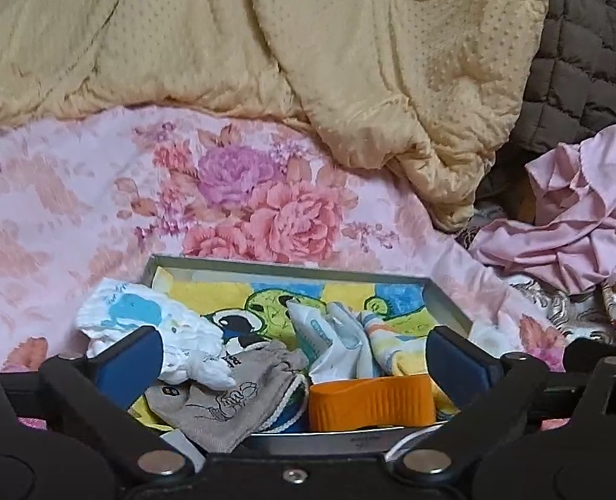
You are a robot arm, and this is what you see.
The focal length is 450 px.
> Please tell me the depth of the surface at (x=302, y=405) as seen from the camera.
33.2 centimetres.
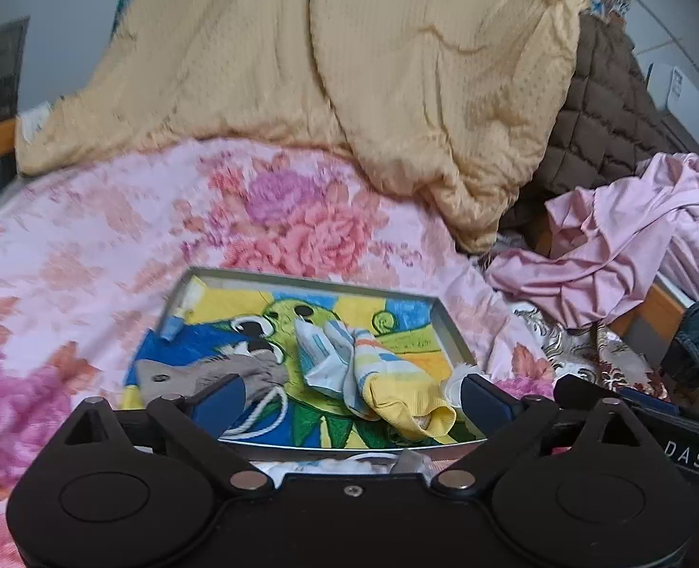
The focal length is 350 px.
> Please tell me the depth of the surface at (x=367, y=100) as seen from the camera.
67.9 centimetres.
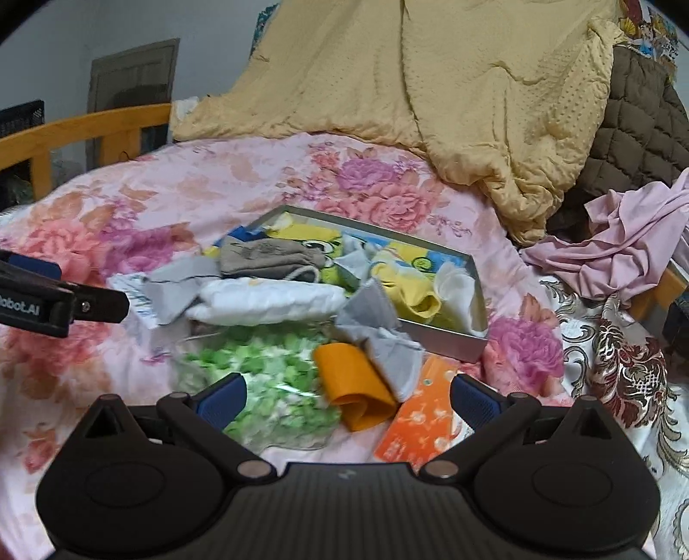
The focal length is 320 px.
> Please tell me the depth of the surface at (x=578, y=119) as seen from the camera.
50.1 centimetres.
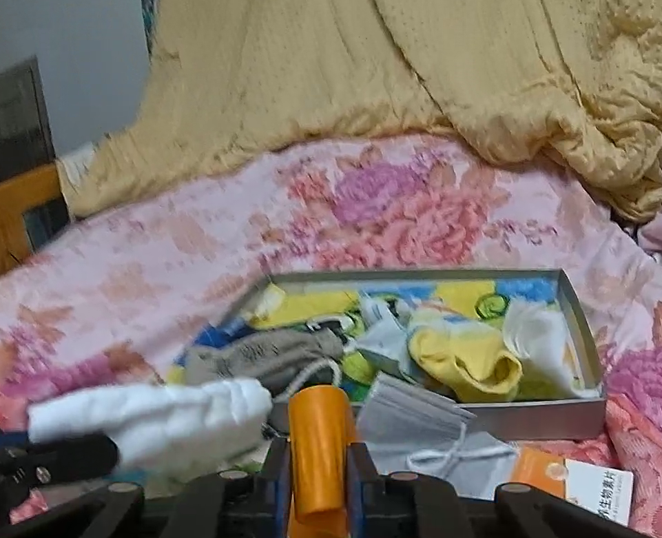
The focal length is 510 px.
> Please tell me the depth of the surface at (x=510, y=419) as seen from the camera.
32.3 centimetres.
